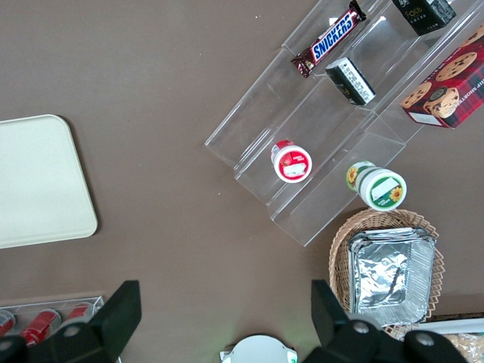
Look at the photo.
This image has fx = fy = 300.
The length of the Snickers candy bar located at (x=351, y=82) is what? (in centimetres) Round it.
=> 7 cm.
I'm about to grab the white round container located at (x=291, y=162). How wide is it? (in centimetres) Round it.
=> 5 cm.
